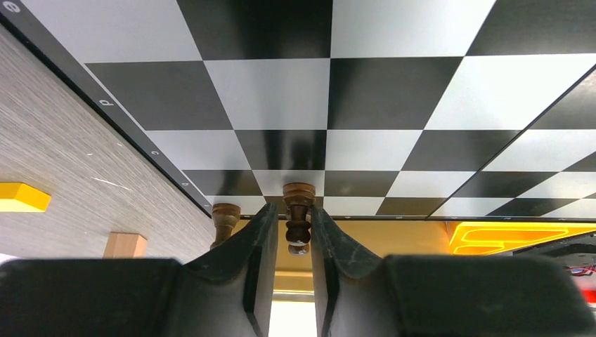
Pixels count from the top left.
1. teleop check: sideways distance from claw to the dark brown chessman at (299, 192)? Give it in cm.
right 0.4
